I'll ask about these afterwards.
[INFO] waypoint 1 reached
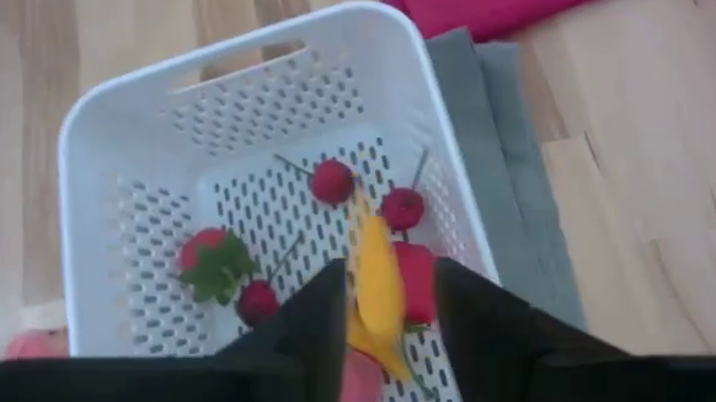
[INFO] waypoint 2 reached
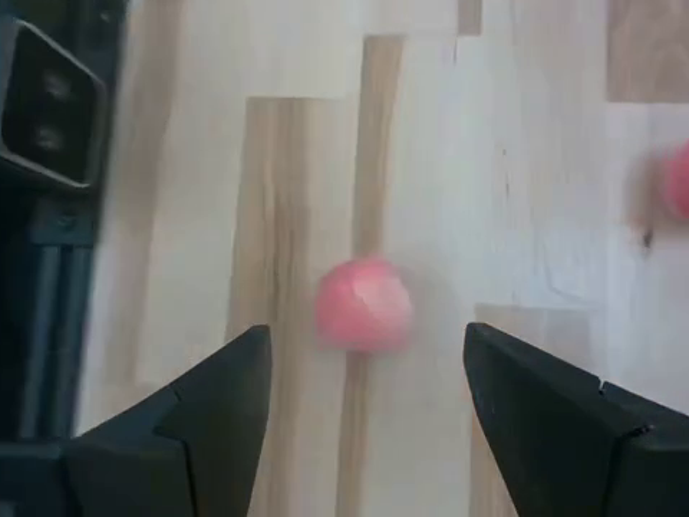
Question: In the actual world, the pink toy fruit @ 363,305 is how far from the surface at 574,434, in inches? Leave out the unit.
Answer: 3.0

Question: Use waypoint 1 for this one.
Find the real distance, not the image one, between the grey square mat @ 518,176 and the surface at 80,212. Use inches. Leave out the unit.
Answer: 8.1

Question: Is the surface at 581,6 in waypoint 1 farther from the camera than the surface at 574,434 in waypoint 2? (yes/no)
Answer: Yes

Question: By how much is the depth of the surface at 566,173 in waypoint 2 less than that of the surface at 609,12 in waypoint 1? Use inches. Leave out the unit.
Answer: 2.5

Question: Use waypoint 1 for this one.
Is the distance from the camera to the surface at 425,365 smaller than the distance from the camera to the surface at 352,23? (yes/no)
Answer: No

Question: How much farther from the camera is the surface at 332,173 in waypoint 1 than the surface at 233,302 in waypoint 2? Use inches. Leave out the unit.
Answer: 1.6

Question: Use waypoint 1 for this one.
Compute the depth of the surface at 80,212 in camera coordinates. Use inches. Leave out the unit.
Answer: 6.1

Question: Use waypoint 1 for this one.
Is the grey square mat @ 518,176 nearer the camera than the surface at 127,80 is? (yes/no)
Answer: No

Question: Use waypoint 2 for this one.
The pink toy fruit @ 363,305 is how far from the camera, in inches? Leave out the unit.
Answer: 5.5

